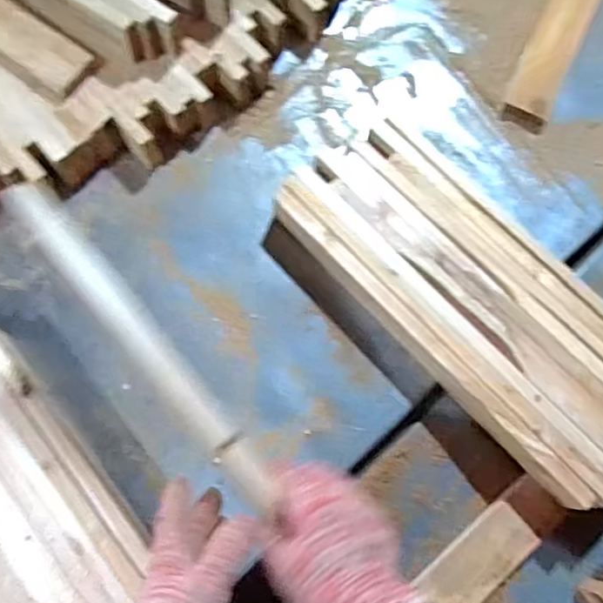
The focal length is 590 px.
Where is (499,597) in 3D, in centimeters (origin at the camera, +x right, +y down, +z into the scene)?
(21.7, 32.6, 63.0)

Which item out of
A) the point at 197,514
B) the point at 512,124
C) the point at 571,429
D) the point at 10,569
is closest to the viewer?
the point at 197,514

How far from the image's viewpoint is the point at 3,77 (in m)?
0.727

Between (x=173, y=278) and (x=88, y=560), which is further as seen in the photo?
(x=173, y=278)

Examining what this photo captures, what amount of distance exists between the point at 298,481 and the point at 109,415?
0.271 m

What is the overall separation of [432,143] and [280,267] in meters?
0.269

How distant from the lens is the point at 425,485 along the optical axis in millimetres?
669

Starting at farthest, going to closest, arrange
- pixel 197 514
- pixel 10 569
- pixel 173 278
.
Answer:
pixel 173 278
pixel 10 569
pixel 197 514

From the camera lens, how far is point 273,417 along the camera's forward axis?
0.663 m

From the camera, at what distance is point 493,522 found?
0.637m

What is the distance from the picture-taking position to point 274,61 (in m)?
0.829

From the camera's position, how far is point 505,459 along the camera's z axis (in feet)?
2.193

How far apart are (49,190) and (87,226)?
0.061m

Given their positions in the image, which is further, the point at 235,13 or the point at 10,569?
the point at 235,13

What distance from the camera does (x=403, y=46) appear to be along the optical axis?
0.838 m

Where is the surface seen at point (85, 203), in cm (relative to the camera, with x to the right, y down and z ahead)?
(-27.0, -12.1, 74.1)

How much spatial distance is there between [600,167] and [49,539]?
31.55 inches

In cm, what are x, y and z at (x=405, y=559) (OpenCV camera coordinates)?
(11.6, 28.9, 64.4)

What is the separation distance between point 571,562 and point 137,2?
0.811 meters

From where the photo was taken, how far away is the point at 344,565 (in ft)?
1.382

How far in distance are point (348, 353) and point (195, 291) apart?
0.661 feet

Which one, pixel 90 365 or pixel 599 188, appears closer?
pixel 90 365

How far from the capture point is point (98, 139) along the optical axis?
74.7 centimetres
